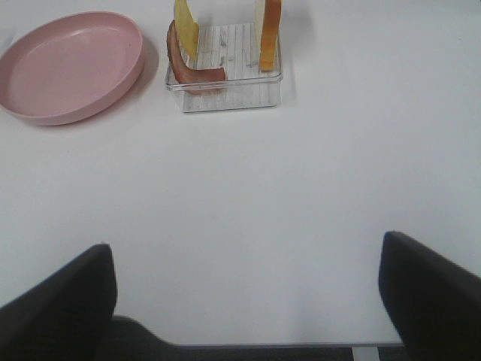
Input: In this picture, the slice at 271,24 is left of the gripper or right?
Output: right
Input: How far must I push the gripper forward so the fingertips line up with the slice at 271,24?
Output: The slice at 271,24: 35.6 centimeters.
